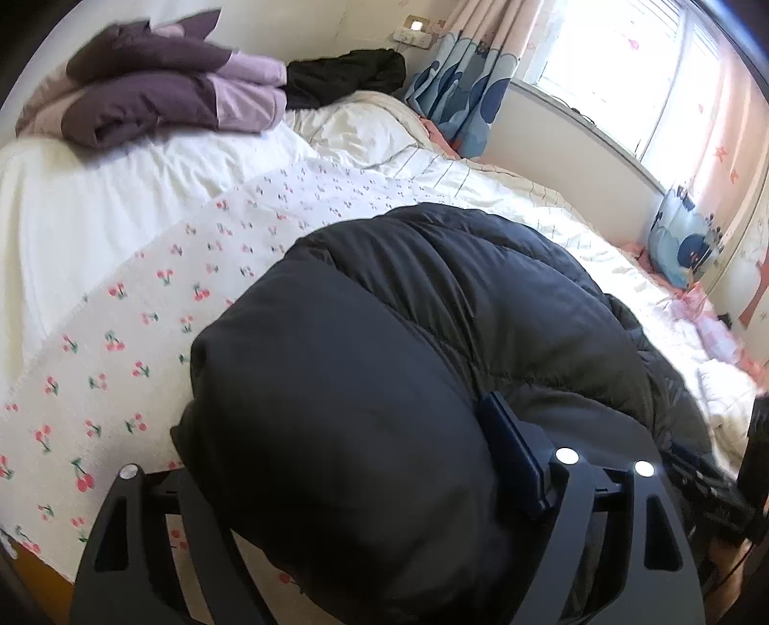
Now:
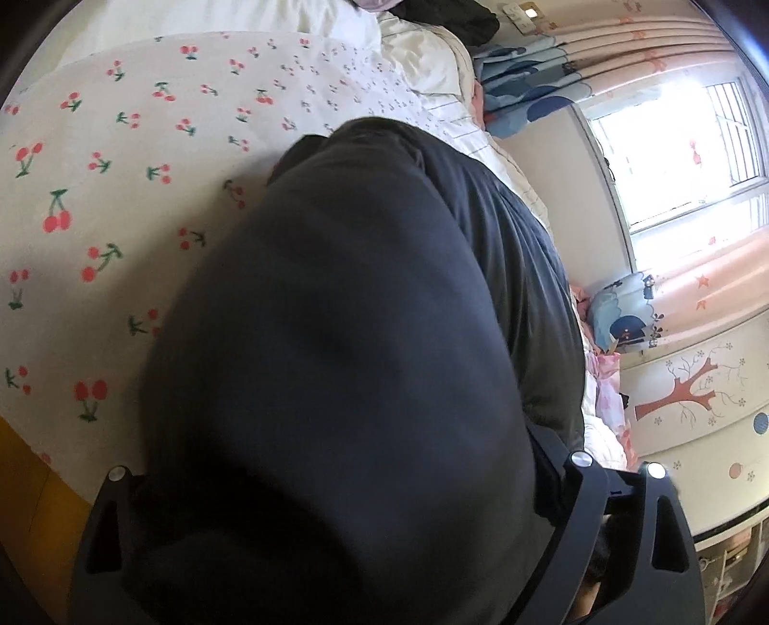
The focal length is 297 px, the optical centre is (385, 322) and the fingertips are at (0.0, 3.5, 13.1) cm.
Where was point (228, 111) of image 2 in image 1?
[174, 329]
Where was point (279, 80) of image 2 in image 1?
[210, 263]
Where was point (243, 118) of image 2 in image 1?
[189, 328]
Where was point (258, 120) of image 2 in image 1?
[204, 321]
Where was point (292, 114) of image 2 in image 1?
[235, 291]
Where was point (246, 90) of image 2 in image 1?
[183, 295]
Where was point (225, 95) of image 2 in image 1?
[166, 314]
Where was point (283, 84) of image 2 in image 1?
[216, 264]
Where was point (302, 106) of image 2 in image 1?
[243, 275]
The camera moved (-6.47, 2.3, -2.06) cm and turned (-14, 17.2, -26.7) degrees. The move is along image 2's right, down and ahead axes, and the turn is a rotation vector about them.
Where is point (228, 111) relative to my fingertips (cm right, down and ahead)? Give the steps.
In image 1: (174, 329)
Lens distortion: too large to triangulate
Depth: about 11.8 cm
Right of the camera: about -8.9 cm
Down from the camera: about -11.9 cm
Offset = (right, down, depth) - fingertips = (-8.9, -11.9, 11.8) - (0.0, 3.5, 13.1) = (-8.9, -15.4, -1.3) cm
Would closing now pinch that exact spot? no
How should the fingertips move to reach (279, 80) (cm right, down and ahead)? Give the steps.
In image 1: (210, 263)
Lens distortion: large, but it has little effect on this depth
With the camera's turn undone = (210, 263) rotated by (14, -17.2, 26.7) degrees = (114, 21)
Disparity in x = 114 - 279 = -165 px
Pixels from centre = 114 - 385 = -271 px
Depth = (focal length * move right - pixels from centre * move ahead) / disparity = (297 * (-6.47) - (-271) * (-2.06)) / (-165) = (-1921.59 - 558.26) / (-165) = -2479.85 / (-165) = 15.0 cm
Right of the camera: about -7.7 cm
Down from the camera: about -17.5 cm
Offset = (right, down, depth) - fingertips = (-7.7, -17.5, 15.0) - (0.0, 3.5, 13.1) = (-7.7, -21.0, 1.9) cm
Would closing now pinch that exact spot? no
